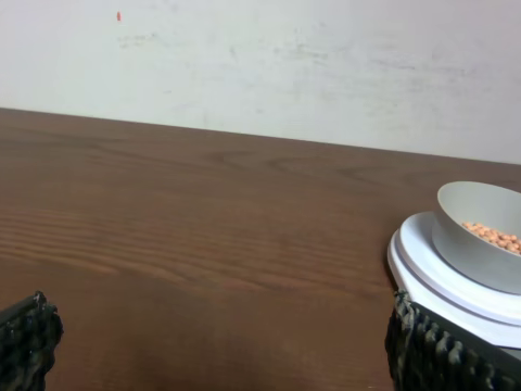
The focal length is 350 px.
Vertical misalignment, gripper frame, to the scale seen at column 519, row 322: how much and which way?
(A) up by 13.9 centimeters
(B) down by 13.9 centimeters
B
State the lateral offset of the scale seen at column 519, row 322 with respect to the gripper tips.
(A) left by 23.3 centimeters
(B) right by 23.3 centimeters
B
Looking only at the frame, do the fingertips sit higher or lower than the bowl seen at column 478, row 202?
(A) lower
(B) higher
A
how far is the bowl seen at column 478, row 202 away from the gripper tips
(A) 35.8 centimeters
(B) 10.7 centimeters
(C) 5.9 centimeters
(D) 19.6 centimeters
A
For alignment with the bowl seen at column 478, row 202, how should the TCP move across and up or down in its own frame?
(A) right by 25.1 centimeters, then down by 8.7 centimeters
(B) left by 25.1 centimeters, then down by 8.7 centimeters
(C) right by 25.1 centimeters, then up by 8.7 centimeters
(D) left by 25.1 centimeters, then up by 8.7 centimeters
A
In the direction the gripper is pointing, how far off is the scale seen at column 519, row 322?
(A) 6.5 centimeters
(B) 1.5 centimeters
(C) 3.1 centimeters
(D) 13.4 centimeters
D
